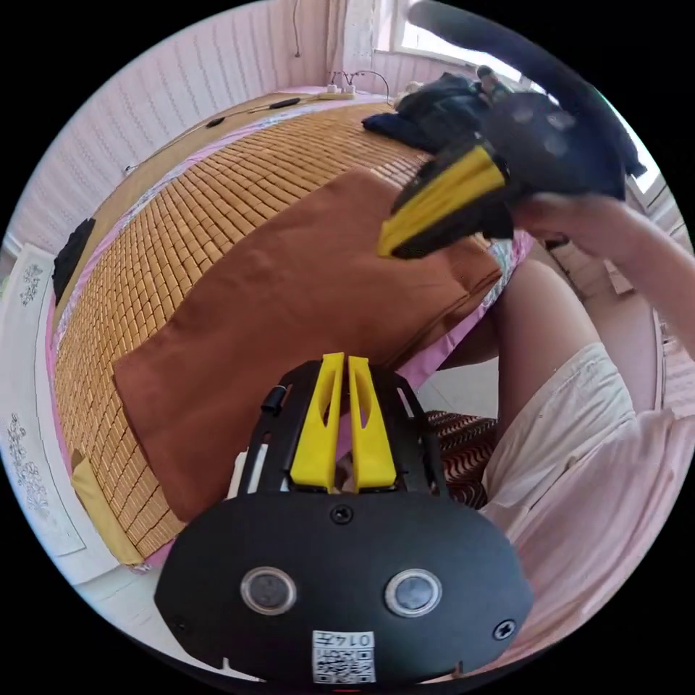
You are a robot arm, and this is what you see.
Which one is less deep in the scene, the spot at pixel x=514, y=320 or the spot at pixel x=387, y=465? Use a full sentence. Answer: In the comparison between the spot at pixel x=514, y=320 and the spot at pixel x=387, y=465, the closer to the camera is the spot at pixel x=387, y=465.
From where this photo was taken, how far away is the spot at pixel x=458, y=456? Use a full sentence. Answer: The spot at pixel x=458, y=456 sits 0.340 meters from the camera.
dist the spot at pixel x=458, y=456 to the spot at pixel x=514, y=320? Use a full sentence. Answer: The distance of the spot at pixel x=458, y=456 from the spot at pixel x=514, y=320 is about 0.280 meters.
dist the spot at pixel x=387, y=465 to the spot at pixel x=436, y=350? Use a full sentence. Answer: The distance separating the spot at pixel x=387, y=465 and the spot at pixel x=436, y=350 is roughly 0.259 meters.
